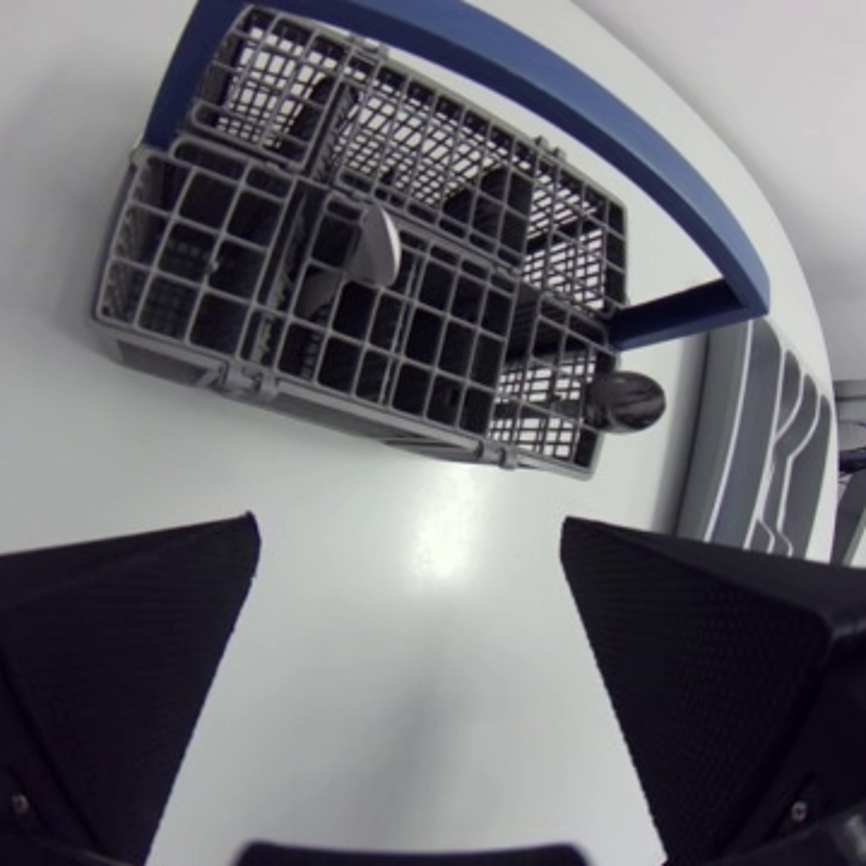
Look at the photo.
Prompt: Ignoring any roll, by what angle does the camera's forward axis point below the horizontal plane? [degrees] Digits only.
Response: 60

